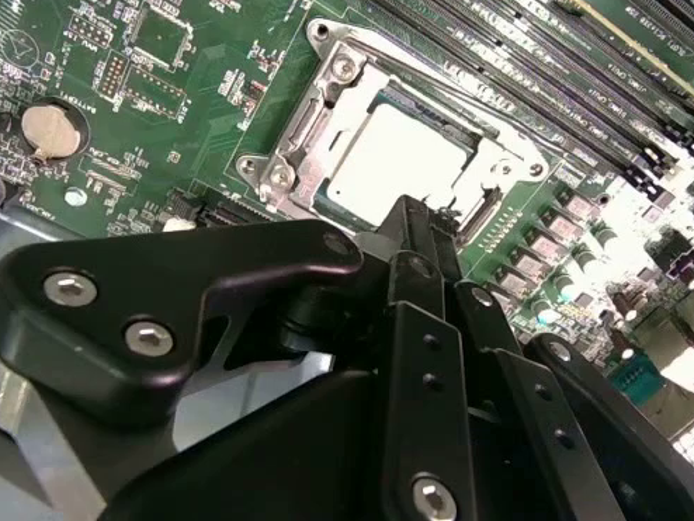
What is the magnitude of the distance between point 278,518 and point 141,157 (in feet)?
0.59

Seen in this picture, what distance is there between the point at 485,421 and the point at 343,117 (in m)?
0.13

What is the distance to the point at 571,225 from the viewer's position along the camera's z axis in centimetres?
21.4

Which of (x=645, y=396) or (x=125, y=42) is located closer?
(x=125, y=42)

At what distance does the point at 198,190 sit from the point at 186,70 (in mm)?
45

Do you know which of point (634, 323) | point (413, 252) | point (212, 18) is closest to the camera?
point (413, 252)

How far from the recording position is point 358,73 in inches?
7.42

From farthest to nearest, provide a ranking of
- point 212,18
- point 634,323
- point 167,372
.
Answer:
point 634,323, point 212,18, point 167,372

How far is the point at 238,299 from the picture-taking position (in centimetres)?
9.2

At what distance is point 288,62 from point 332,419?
14.8cm

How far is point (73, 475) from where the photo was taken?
0.218ft

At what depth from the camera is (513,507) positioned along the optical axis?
0.245 ft

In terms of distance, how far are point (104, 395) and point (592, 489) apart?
65mm

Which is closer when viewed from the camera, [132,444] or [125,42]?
[132,444]

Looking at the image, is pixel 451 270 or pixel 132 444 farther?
pixel 451 270

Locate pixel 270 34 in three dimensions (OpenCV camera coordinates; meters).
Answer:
(-0.026, -0.076, 0.188)

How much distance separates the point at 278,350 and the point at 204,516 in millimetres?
48

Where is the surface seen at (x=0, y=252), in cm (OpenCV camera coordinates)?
(-12.5, -0.3, 20.6)

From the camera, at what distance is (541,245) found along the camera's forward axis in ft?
0.72

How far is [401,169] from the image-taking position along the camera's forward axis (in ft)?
0.67

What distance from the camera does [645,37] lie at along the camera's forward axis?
182 mm

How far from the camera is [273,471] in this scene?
0.220 ft

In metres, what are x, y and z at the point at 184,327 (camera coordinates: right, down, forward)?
(-0.022, 0.009, 0.076)
